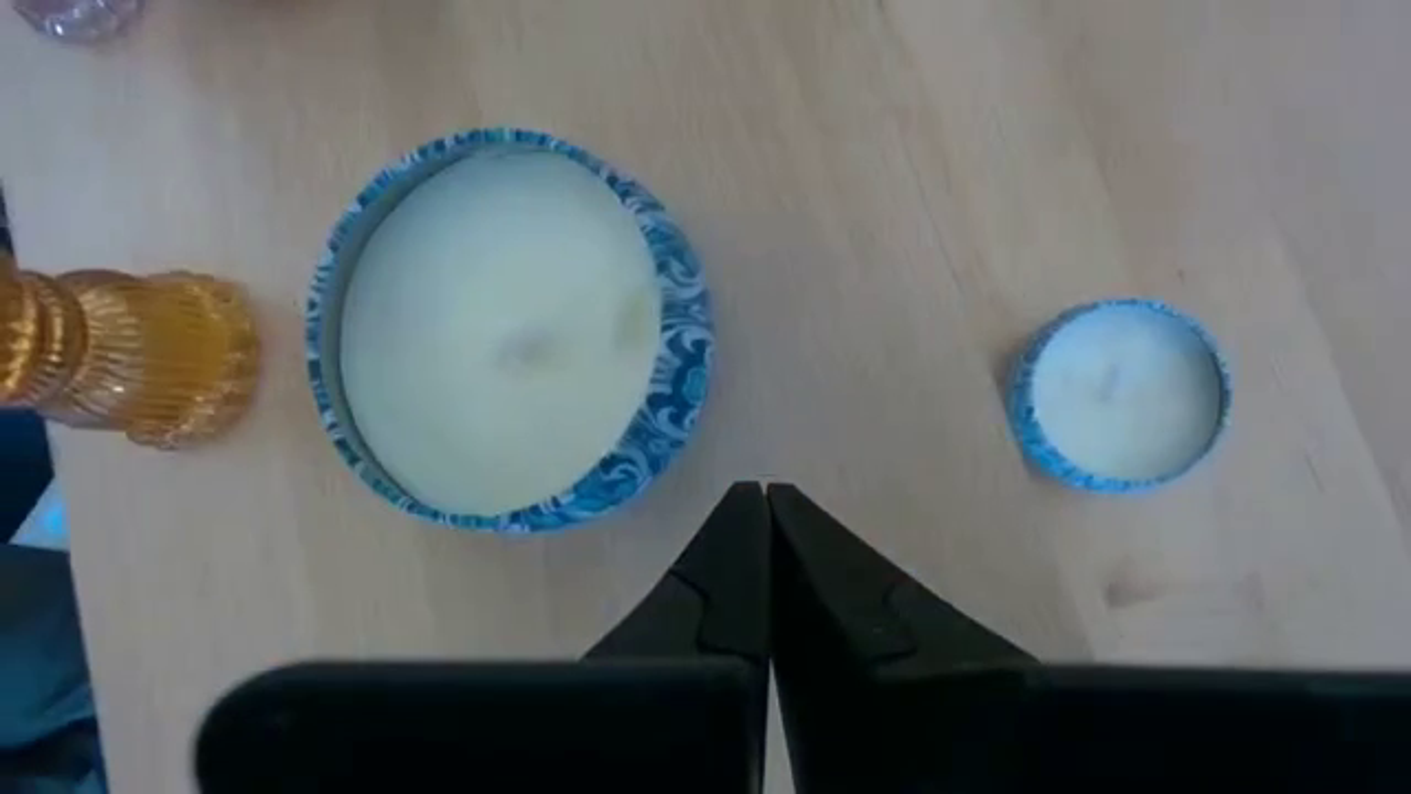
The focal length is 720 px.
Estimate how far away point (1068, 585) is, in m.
0.251
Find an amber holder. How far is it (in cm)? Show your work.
Pixel: (122, 351)
Endpoints: (117, 430), (134, 276)
Apparent size = √((134 - 117)² + (430 - 276)²) = 155 px
True size ≈ 3.0 cm
Depth = focal length × true size / apparent size = 720 × 3.0 / 155 = 13.9 cm
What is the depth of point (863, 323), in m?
0.126
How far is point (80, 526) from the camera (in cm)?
15.6
